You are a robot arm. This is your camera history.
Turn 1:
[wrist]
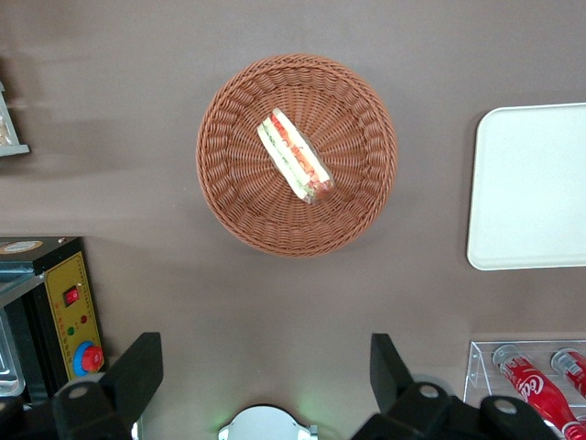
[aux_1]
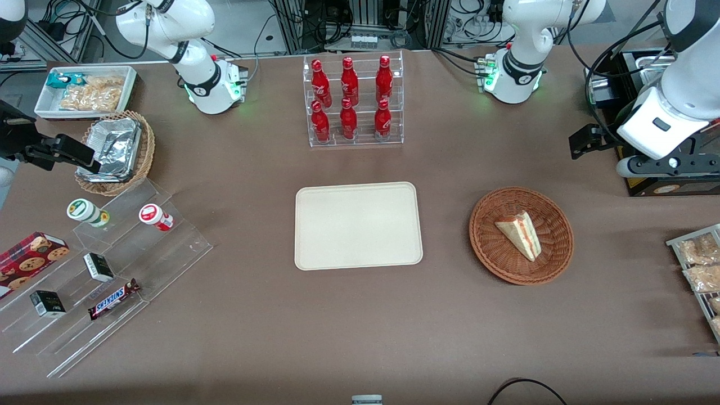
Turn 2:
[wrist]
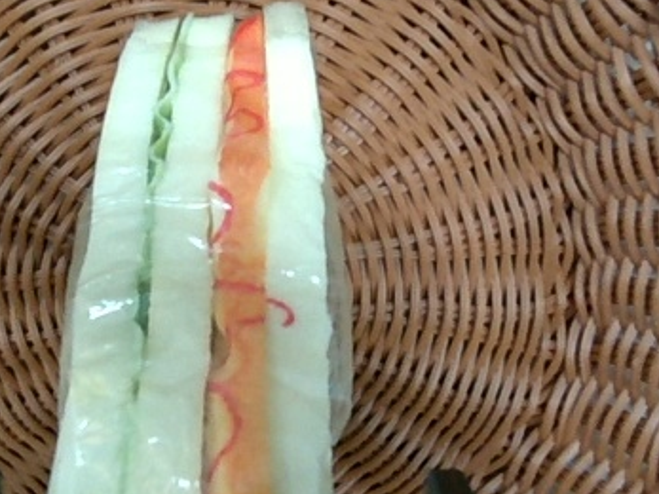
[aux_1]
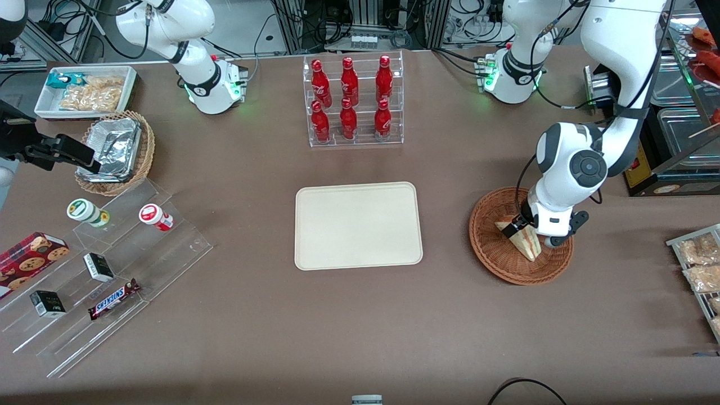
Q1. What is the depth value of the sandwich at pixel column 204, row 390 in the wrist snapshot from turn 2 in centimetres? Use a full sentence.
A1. Relative to the camera, the sandwich at pixel column 204, row 390 in the wrist snapshot from turn 2 sits at a depth of 13.0 cm.

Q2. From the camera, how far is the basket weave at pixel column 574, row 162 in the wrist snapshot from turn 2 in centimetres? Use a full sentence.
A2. The distance from the camera to the basket weave at pixel column 574, row 162 in the wrist snapshot from turn 2 comes out to 21.6 cm.

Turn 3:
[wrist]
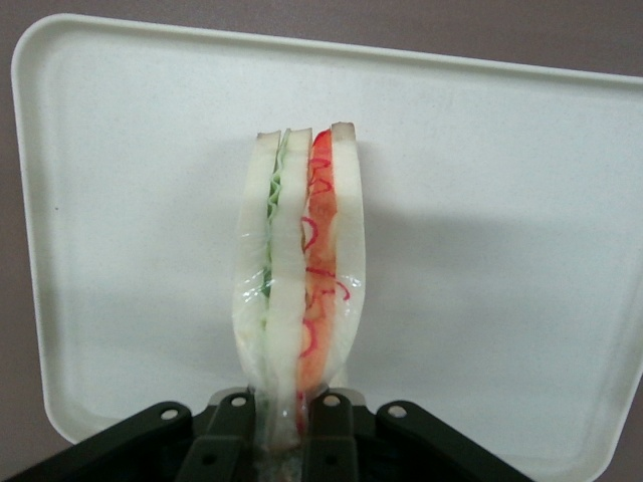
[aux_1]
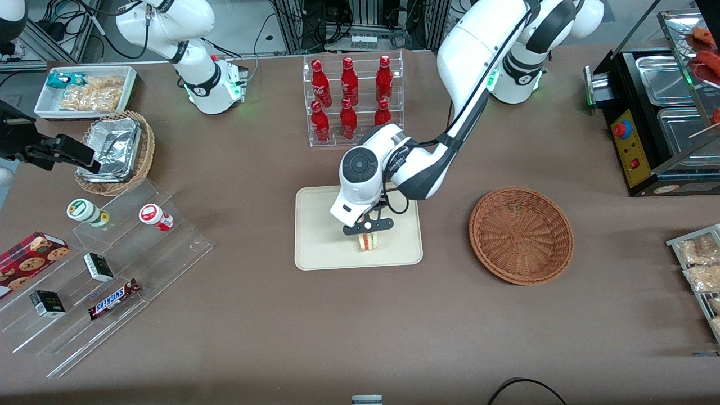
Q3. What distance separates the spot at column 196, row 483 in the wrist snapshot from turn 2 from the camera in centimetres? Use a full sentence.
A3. The spot at column 196, row 483 in the wrist snapshot from turn 2 is at a depth of 12.2 cm.

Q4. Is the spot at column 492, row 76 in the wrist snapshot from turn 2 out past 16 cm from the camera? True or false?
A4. True

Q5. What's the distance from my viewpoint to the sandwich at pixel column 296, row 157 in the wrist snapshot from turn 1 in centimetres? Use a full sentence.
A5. The sandwich at pixel column 296, row 157 in the wrist snapshot from turn 1 has a depth from the camera of 47.4 cm.

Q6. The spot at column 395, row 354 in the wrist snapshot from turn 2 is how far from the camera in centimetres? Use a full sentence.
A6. The z-distance from the camera to the spot at column 395, row 354 in the wrist snapshot from turn 2 is 22.7 cm.

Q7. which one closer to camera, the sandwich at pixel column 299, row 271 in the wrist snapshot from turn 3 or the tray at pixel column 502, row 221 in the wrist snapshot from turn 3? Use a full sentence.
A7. Comparing how far the sandwich at pixel column 299, row 271 in the wrist snapshot from turn 3 and the tray at pixel column 502, row 221 in the wrist snapshot from turn 3 are from the camera, the nearer is the sandwich.

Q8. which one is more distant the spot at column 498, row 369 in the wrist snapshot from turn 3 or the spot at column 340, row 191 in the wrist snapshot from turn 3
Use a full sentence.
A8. Comparing how far the spot at column 498, row 369 in the wrist snapshot from turn 3 and the spot at column 340, row 191 in the wrist snapshot from turn 3 are from the camera, the farther is the spot at column 498, row 369 in the wrist snapshot from turn 3.

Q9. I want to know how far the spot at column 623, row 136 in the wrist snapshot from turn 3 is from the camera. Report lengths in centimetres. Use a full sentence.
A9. The spot at column 623, row 136 in the wrist snapshot from turn 3 is at a depth of 21.6 cm.

